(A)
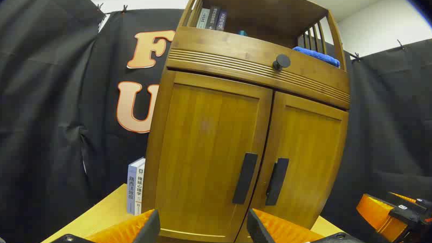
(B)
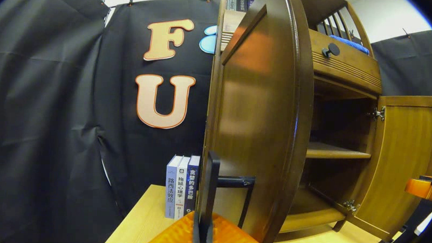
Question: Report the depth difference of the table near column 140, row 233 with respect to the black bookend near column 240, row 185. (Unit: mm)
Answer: The table near column 140, row 233 sits 271 millimetres further back.

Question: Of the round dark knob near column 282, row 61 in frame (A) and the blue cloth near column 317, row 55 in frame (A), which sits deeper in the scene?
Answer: I think the blue cloth.

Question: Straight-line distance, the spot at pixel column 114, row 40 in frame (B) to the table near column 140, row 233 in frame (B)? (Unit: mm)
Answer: Estimated: 1063 millimetres.

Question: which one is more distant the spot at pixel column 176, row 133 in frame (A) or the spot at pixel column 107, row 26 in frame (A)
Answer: The spot at pixel column 107, row 26 in frame (A) is further away.

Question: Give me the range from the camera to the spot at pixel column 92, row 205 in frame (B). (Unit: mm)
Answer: The spot at pixel column 92, row 205 in frame (B) sits about 640 millimetres away.

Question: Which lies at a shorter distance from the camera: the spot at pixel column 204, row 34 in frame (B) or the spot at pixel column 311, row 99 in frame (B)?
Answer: The spot at pixel column 311, row 99 in frame (B).

